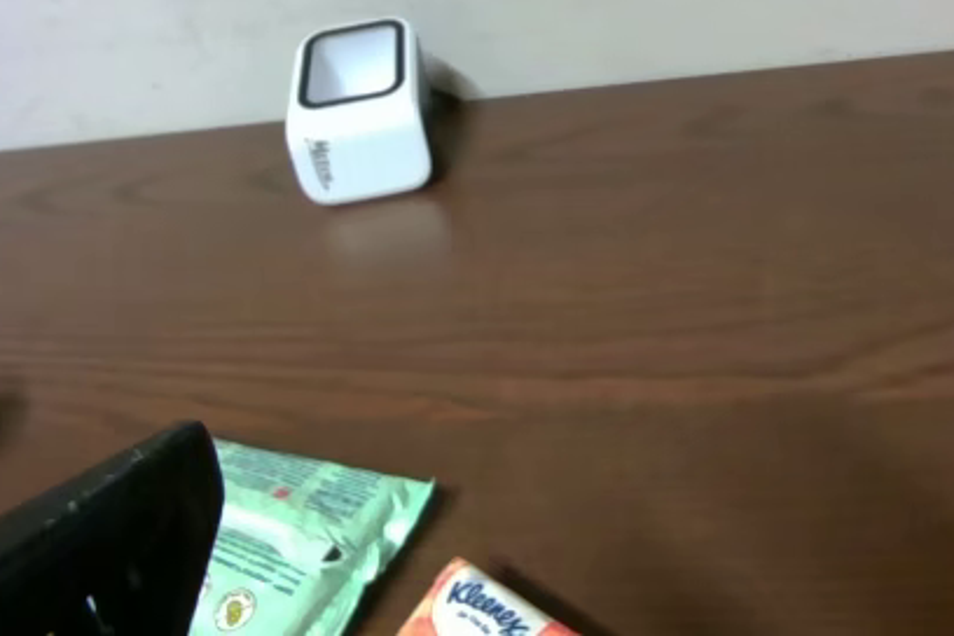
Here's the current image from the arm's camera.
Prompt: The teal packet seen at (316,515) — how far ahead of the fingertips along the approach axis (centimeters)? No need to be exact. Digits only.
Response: 12

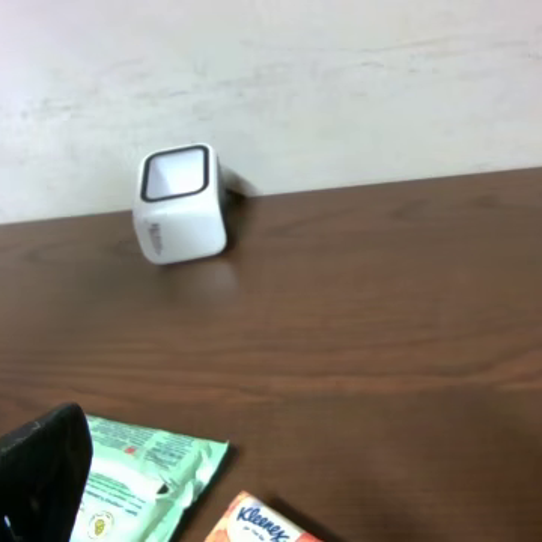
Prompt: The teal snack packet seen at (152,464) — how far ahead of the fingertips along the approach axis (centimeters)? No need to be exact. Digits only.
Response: 12

